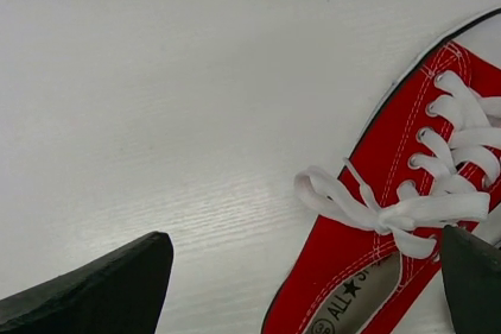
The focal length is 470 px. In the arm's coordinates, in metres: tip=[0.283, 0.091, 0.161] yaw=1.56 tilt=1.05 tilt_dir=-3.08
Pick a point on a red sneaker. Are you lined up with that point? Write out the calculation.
Red sneaker: at (413, 212)
Going straight down, the gripper lands at: (332, 248)
Error right in the picture: about 0.038 m
Error up in the picture: about 0.013 m
Picture right, in the arm's axes = (cos(yaw), sin(yaw)) = (cos(1.56), sin(1.56)) = (0.011, 1.000)
Picture up, in the arm's axes = (-sin(yaw), cos(yaw)) = (-1.000, 0.011)
Move = error right * picture right + error up * picture up = 0.038 * (0.011, 1.000) + 0.013 * (-1.000, 0.011) = (-0.013, 0.038) m
Goal = tip + move = (0.283, 0.091) + (-0.013, 0.038) = (0.270, 0.129) m
Length of the move = sqrt((-0.013)^2 + 0.038^2) = 0.040 m
Lined up (within 0.02 m)? 0.040 >= 0.02, so no
